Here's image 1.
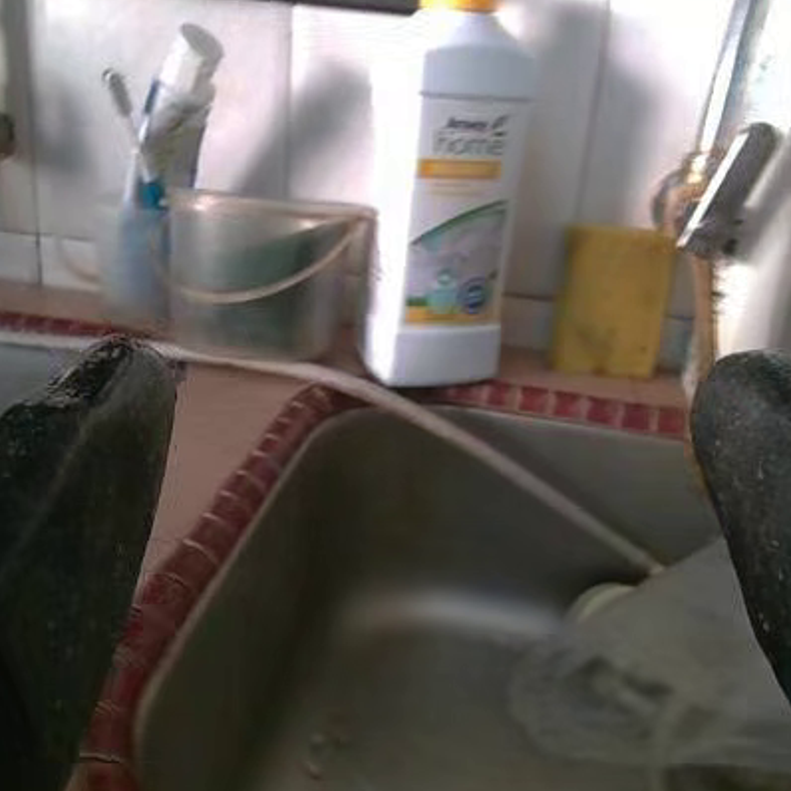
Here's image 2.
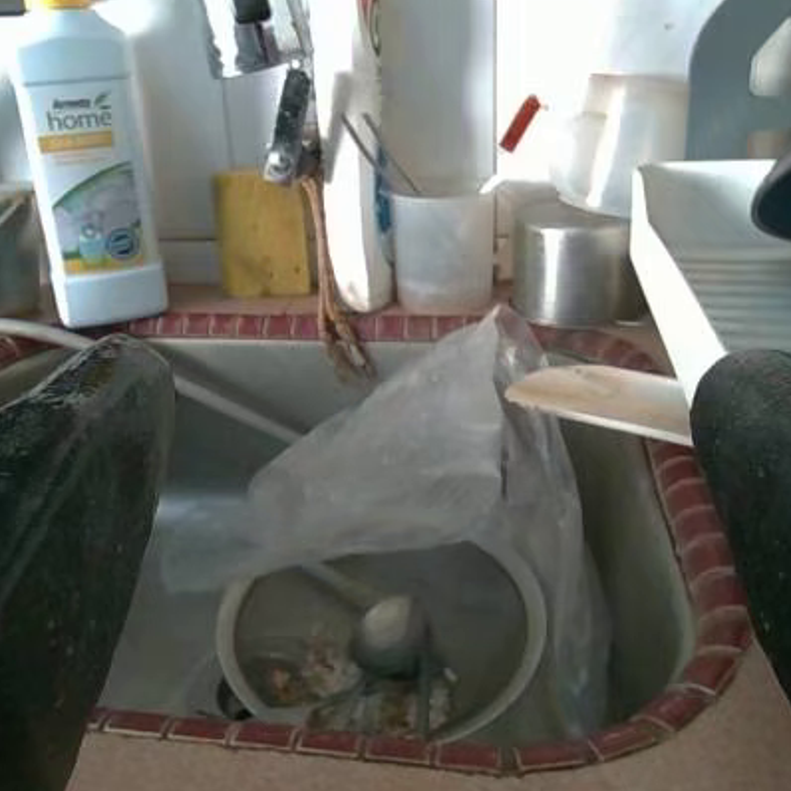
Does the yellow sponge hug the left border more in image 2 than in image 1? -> yes
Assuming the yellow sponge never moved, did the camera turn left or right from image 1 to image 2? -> right
